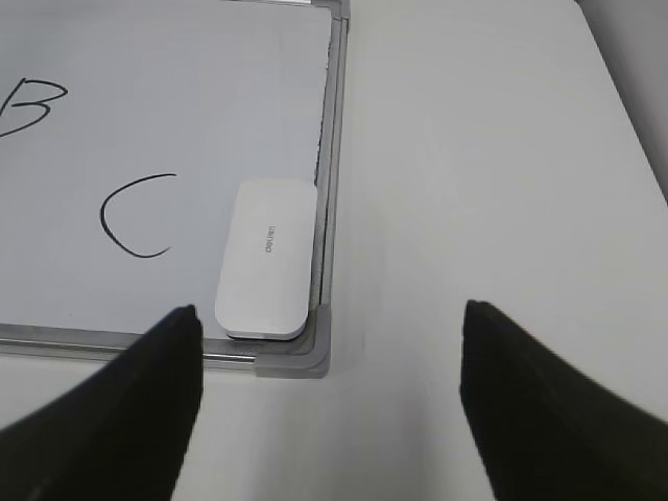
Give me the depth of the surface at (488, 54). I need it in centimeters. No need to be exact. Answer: Maybe 56 cm.
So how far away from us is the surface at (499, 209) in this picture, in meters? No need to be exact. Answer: 0.44 m from the camera.
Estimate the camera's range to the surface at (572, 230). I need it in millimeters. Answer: 426 mm, roughly.
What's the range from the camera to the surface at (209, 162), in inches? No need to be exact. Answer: That's 17 in.
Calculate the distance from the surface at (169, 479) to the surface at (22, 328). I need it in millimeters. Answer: Estimated: 305 mm.
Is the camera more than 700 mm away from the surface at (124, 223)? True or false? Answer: False
